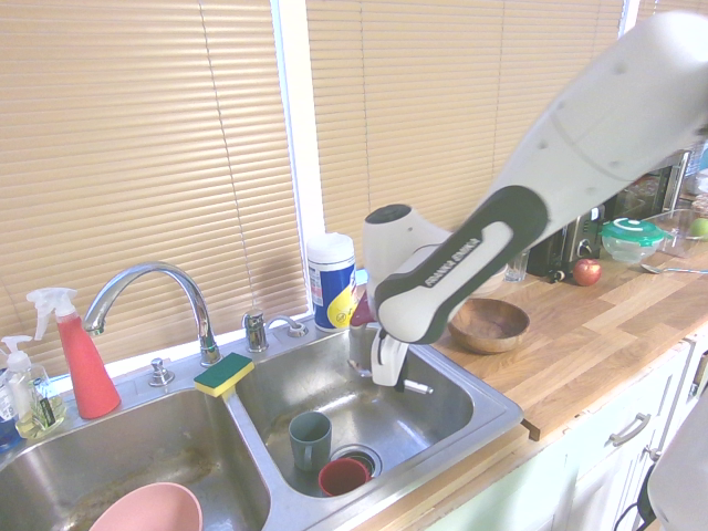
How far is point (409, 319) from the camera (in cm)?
52.8
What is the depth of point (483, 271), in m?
0.465
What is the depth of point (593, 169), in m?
0.402
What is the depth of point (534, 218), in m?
0.422
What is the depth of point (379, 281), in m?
0.650
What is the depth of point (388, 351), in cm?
65.1
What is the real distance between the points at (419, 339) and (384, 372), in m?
0.147
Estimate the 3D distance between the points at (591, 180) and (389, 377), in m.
0.396
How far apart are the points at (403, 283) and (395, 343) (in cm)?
16.8
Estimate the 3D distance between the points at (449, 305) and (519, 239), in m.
0.113
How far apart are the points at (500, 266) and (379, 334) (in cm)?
24.5
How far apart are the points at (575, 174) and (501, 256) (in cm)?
10.2
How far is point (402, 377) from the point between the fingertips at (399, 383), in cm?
3.3
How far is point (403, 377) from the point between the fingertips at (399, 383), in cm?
3.5
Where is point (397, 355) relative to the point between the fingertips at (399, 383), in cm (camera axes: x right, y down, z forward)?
-1.7, -7.7, -12.6
